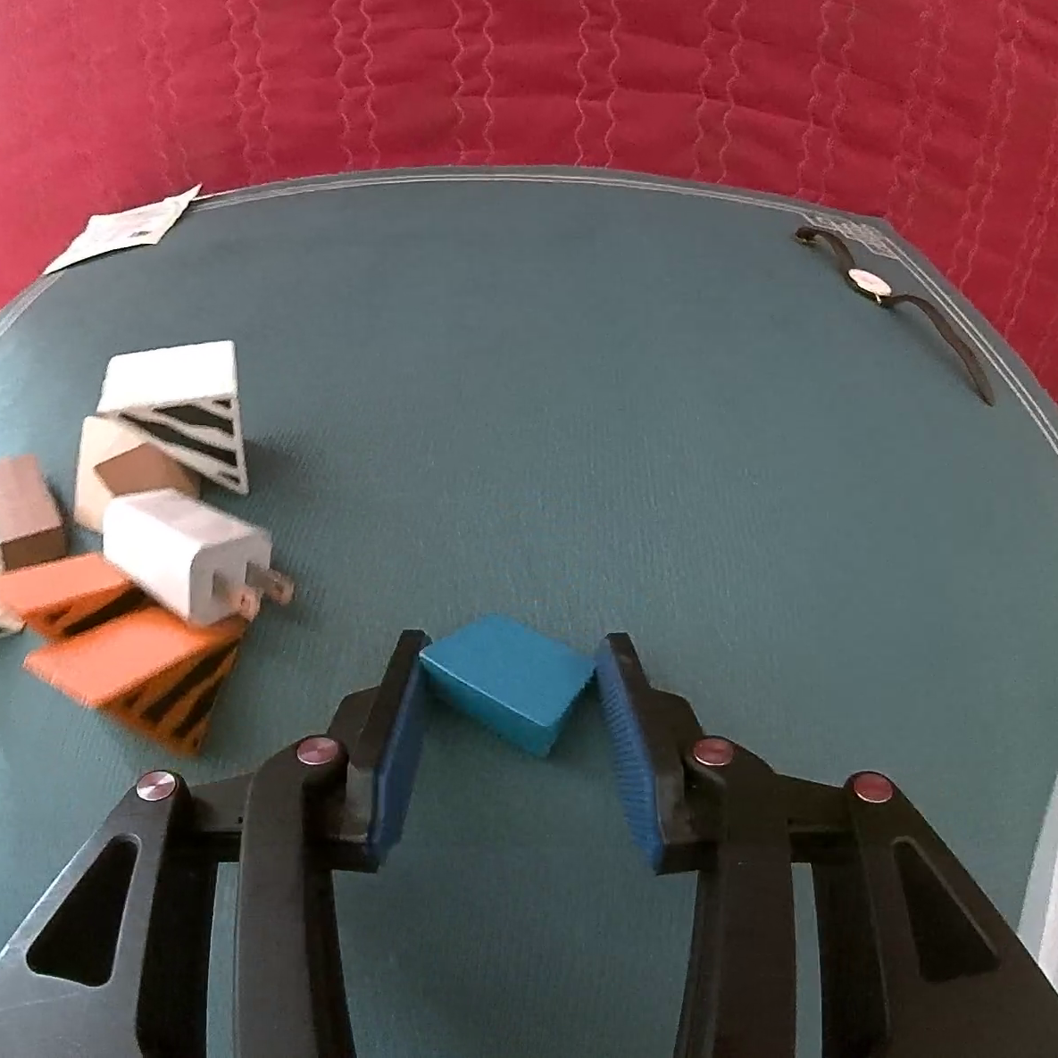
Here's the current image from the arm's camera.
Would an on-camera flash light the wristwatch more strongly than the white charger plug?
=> No
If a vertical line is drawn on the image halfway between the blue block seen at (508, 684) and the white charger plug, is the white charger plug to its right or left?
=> Left
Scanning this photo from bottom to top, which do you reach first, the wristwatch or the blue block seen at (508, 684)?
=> The blue block
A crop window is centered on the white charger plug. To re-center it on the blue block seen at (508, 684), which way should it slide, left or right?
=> Right
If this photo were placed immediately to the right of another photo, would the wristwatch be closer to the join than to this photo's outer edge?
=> No
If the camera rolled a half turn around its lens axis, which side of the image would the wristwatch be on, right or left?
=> Left
